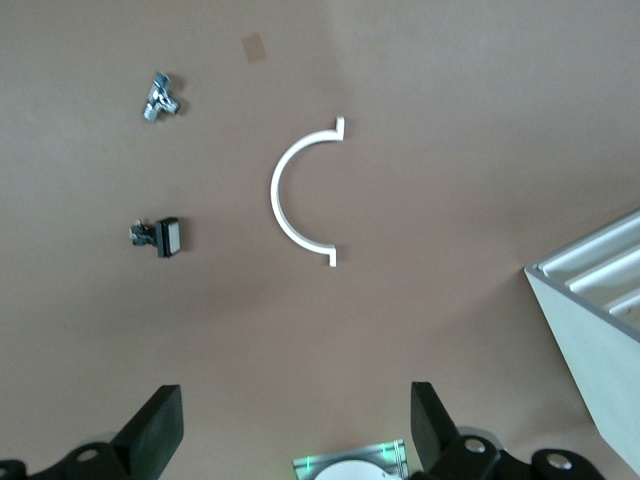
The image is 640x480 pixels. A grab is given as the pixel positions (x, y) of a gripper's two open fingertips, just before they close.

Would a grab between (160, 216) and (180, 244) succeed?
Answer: No

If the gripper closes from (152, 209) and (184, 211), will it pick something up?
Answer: No

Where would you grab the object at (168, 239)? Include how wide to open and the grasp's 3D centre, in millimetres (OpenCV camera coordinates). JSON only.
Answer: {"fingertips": [[155, 236], [187, 236]], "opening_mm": 44, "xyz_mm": [-209, -11, 532]}

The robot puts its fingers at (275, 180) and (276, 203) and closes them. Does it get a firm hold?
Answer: No

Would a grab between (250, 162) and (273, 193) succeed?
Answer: No

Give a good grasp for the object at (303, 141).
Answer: [[264, 191], [286, 192]]

